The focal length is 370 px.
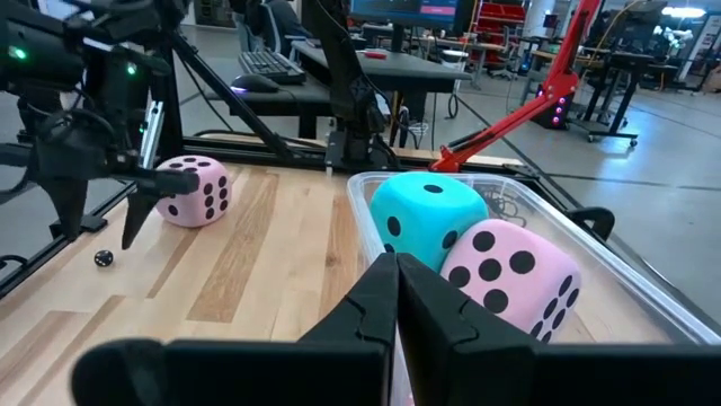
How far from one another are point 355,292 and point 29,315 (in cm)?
43.1

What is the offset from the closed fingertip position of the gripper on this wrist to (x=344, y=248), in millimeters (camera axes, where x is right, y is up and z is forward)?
(-34, -43, 397)

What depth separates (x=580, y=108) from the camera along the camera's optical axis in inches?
176.96

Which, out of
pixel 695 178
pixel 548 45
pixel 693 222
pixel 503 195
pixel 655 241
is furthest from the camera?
pixel 548 45

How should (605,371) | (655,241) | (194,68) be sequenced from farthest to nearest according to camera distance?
(655,241) > (194,68) > (605,371)

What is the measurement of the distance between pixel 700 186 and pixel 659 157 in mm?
769

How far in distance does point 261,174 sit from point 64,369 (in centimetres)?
43.1

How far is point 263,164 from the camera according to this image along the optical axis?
2.373 ft

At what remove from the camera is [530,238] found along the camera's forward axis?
0.862 feet

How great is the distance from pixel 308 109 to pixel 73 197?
0.681 m

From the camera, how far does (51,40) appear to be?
0.321 m

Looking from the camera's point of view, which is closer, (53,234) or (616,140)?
(53,234)

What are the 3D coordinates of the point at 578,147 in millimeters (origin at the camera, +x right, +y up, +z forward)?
(2358, 616, 3958)

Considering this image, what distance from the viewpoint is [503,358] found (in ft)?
0.138

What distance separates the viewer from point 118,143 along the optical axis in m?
0.356

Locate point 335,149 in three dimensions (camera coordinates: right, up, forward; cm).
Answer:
(-5.3, 11.2, 75.7)

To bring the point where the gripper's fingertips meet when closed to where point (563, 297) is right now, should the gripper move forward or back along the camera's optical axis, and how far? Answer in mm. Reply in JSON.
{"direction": "forward", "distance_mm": 151}

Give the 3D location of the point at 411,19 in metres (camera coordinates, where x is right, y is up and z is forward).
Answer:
(0.142, 0.517, 1.028)

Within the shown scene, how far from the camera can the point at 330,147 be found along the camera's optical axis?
767 millimetres

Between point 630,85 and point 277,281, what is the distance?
4.637m

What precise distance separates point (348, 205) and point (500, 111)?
4365mm

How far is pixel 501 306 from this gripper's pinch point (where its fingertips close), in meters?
0.172

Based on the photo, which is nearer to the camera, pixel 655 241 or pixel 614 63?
pixel 655 241

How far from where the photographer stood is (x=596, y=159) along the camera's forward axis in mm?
3674

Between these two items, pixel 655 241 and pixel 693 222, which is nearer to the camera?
pixel 655 241

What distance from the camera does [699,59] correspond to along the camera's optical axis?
5168 millimetres

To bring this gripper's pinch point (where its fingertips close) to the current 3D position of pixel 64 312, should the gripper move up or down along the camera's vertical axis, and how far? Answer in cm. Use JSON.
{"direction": "down", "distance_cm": 8.9}
